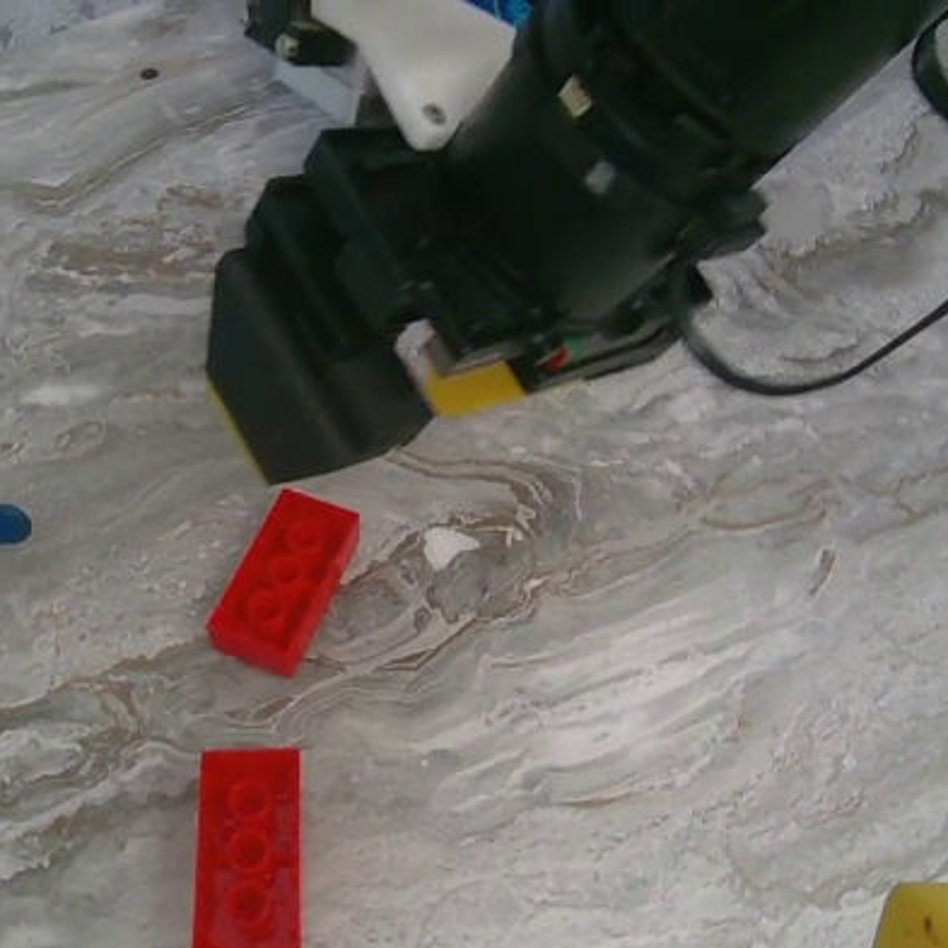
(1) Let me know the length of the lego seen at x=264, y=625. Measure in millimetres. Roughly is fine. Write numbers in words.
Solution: Sixty-seven millimetres
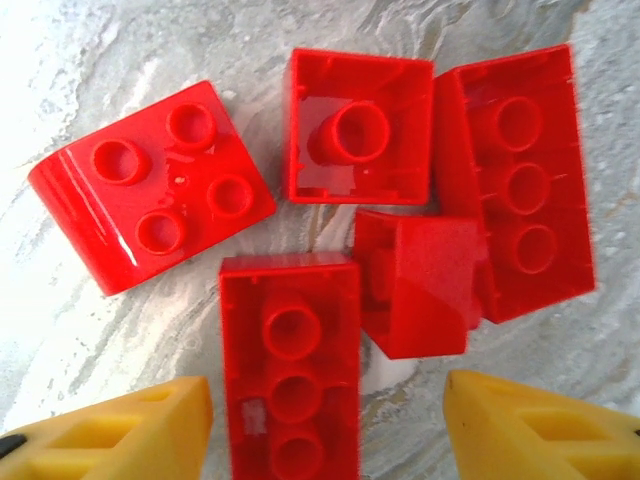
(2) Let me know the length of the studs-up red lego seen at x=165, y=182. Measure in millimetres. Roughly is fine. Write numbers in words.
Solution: Forty-three millimetres
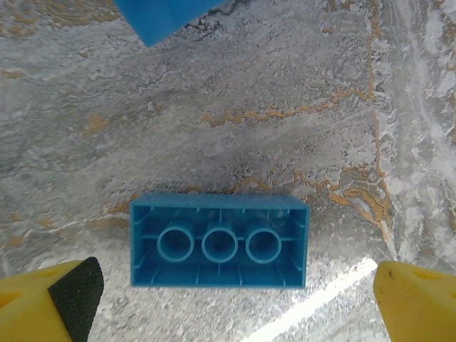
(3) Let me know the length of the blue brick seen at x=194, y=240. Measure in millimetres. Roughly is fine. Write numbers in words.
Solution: Sixty-three millimetres
